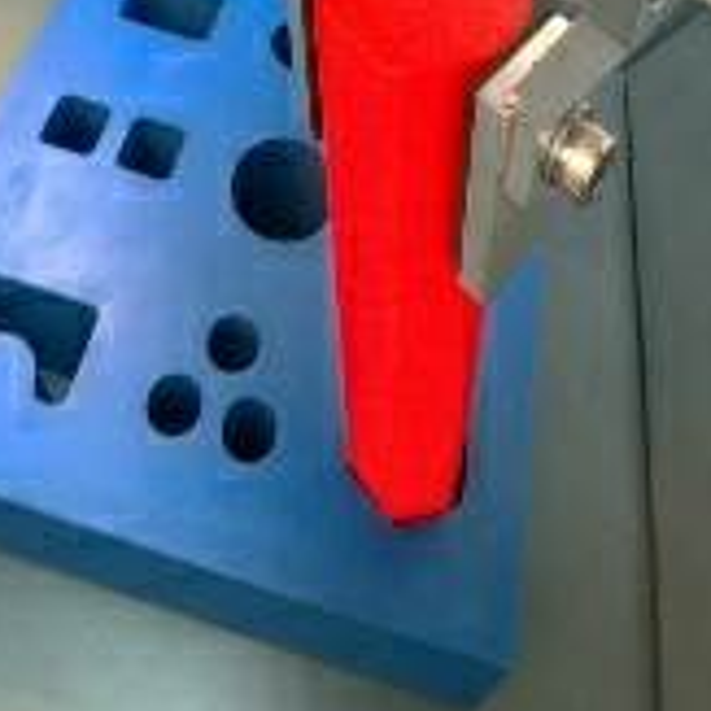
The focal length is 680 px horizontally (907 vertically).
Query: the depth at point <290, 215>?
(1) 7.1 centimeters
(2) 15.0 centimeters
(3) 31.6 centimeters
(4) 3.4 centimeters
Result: 3
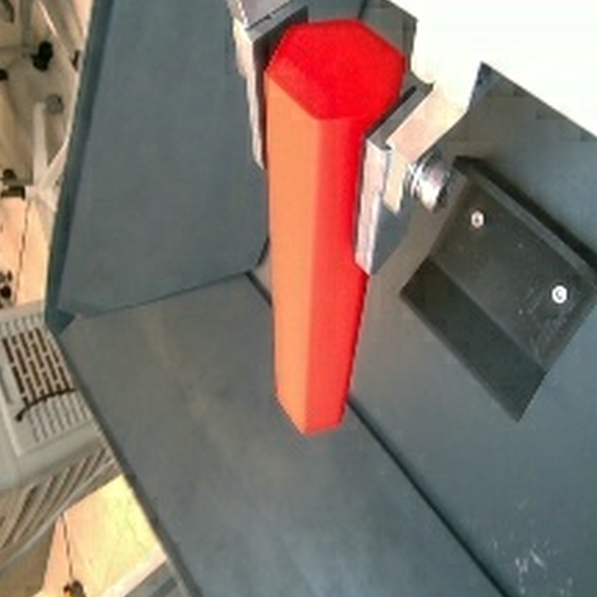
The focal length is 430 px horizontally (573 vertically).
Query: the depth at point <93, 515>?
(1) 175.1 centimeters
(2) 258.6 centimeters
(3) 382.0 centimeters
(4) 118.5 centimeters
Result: 2
